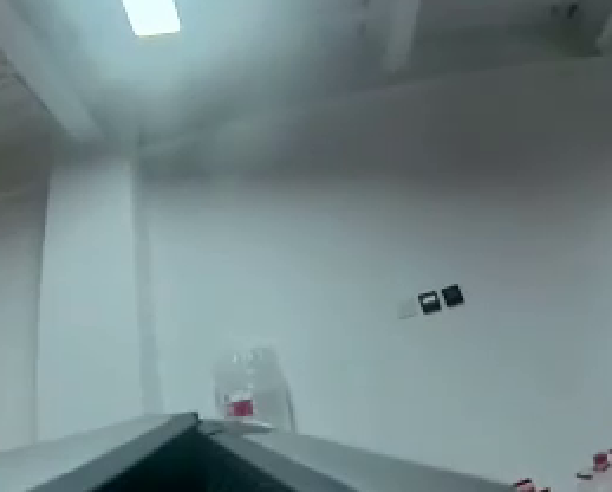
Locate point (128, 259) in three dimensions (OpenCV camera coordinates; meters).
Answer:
(-0.831, 0.066, 1.546)

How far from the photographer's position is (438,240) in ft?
6.02

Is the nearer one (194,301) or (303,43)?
(194,301)

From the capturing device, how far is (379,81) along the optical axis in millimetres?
2161

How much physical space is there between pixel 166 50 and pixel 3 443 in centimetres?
243.0

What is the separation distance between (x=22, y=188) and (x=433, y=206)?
250.0cm

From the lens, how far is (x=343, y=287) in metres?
1.74

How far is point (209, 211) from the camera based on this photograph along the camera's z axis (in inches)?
72.70

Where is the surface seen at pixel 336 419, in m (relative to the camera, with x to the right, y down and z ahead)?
(0.160, 0.755, 1.525)

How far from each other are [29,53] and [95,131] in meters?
0.62

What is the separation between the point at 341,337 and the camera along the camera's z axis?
165.6 cm

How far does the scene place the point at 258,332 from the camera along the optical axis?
64.68 inches

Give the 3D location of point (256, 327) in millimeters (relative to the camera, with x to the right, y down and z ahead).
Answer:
(-221, 383, 1648)

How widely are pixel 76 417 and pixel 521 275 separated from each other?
220.6 cm

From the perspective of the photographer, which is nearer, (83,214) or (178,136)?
(83,214)

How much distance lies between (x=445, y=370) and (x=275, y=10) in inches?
79.66

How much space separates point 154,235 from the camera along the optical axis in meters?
1.78

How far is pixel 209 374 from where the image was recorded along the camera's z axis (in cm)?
155.4

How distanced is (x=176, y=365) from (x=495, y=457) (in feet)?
4.97

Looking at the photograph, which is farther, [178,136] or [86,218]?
[178,136]

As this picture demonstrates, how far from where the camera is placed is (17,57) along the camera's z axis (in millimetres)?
1141
